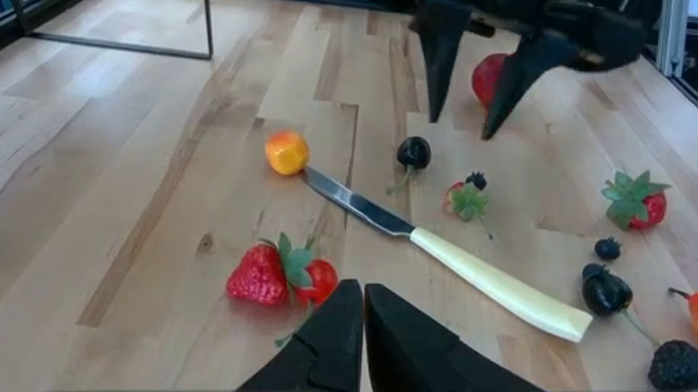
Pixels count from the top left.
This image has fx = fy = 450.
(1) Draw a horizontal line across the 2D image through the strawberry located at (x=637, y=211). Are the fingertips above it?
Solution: no
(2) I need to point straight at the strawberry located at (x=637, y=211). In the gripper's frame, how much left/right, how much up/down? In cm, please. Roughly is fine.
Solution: right: 21; down: 4
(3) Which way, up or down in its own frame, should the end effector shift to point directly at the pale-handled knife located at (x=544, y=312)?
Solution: down
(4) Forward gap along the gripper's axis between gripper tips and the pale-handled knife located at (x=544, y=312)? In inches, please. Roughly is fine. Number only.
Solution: 5
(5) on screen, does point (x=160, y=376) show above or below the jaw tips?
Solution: below
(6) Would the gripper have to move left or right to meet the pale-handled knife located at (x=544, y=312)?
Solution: right
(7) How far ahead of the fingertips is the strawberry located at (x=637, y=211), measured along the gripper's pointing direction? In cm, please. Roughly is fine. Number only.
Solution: 20
